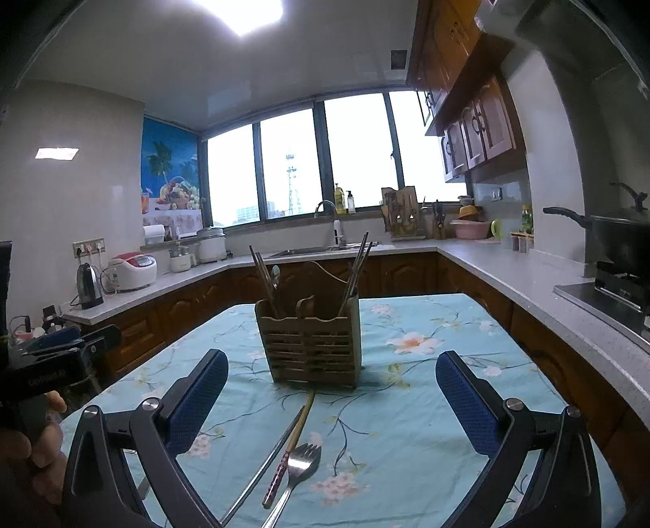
[request] Judging by depth only, is pixel [402, 319] nearer to the viewer than pixel [290, 245]? Write 1 for yes and 0 for no.
[reply] 1
[request] is pixel [226, 170] behind pixel [340, 233] depth-wise
Write 1 for yes and 0 for no.
[reply] 1
[request] What's the camera's distance to pixel [241, 234]? Roughly is fine. Reply in plain English.
[reply] Along the camera's viewing axis, pixel [241, 234] is 212 centimeters out.
[request] If you measured from the camera, would pixel [225, 148] or pixel [329, 447] be closer? Reply in plain English.
[reply] Looking at pixel [225, 148] and pixel [329, 447], what sits nearer the lens is pixel [329, 447].
[request] Can you estimate how far pixel [241, 234] is from pixel [402, 319]? Roughly is fine. Reply in plain English.
[reply] Pixel [402, 319] and pixel [241, 234] sit about 190 centimeters from each other.
